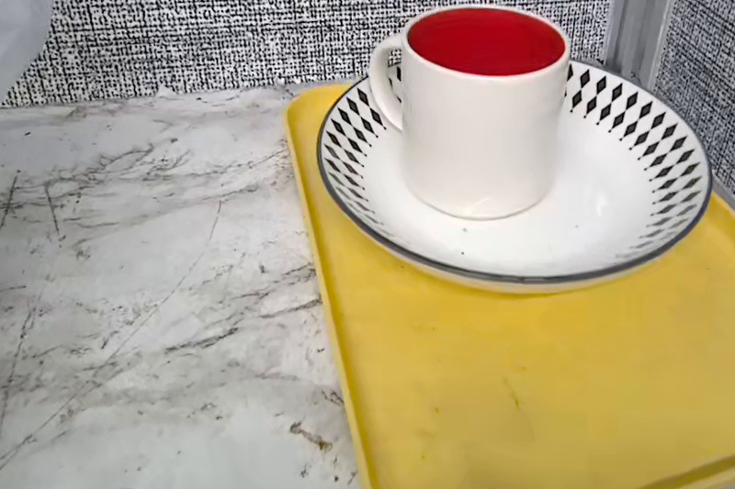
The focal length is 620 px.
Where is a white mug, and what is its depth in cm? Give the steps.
Location: (485, 127)
Edges: (453, 213), (475, 5)
Size in the image = sqrt((475 - 453)**2 + (213 - 5)**2) = 209 px
Actual size ~ 10.6 cm
Distance = focal length * actual size / size in the image = 620 * 10.6 / 209 = 31.4 cm
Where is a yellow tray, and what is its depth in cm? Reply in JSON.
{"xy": [591, 438], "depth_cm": 23.8}
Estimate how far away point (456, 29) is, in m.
0.335
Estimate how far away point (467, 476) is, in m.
0.224
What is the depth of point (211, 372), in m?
0.262
